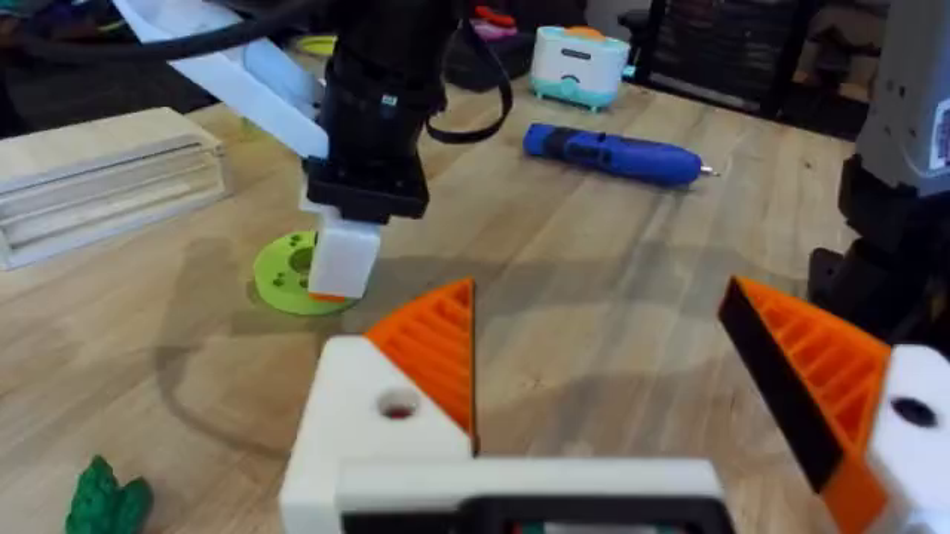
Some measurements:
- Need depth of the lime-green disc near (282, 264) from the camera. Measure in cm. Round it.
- 41 cm or so.
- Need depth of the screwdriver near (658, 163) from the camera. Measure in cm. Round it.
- 61 cm or so.
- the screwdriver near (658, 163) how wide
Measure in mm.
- Around 41 mm across.
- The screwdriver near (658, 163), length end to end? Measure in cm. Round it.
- It's 21 cm long.
